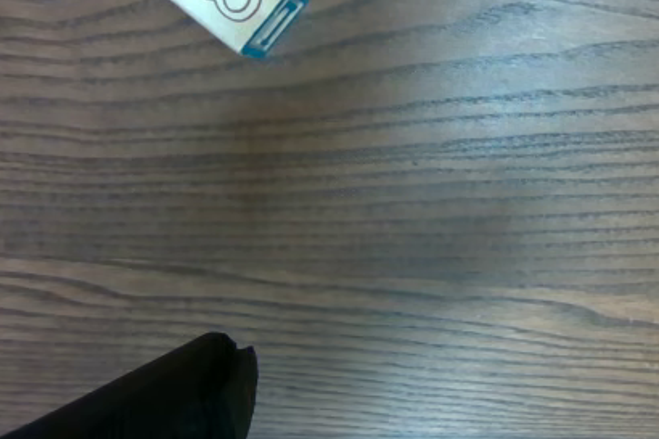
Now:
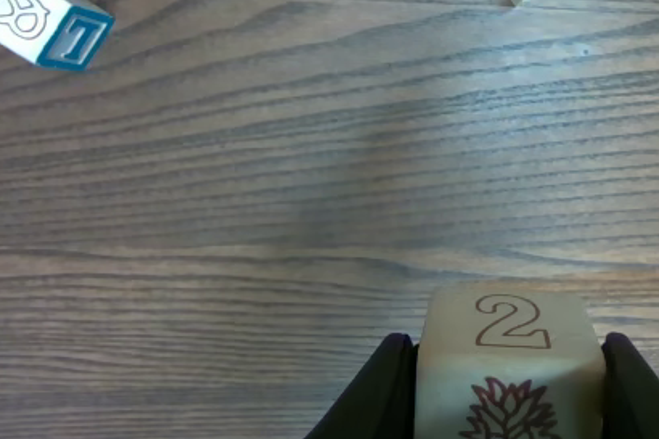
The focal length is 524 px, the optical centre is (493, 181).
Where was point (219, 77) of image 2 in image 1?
[422, 82]
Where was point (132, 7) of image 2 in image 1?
out of view
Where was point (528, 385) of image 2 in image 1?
moved
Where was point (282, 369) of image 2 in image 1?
[444, 417]
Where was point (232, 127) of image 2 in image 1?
[429, 142]
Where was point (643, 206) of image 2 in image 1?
out of view
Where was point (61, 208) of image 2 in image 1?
[217, 220]
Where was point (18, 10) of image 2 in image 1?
out of view
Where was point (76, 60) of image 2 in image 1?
[265, 46]
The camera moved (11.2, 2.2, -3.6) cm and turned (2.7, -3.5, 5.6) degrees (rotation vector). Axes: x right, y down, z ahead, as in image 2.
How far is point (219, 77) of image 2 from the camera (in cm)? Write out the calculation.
In image 1: (422, 82)
Lens distortion: small
With the camera's turn undone = (422, 82) rotated by (-2.7, 3.5, -5.6) degrees = (447, 114)
Shift in x = 447 − 219 = 228 px
Pixels from centre = 447 − 493 = -46 px
Depth = (focal length × move right − pixels from centre × move ahead) ÷ shift = (524 × 11.2 − (-46) × (-3.6)) ÷ 228 = (5868.8 − 165.6) ÷ 228 = 5703.2 ÷ 228 = 25.0 cm
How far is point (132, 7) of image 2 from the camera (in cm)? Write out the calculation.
In image 1: out of view, so can't triangulate
Depth ≈ 23.9 cm
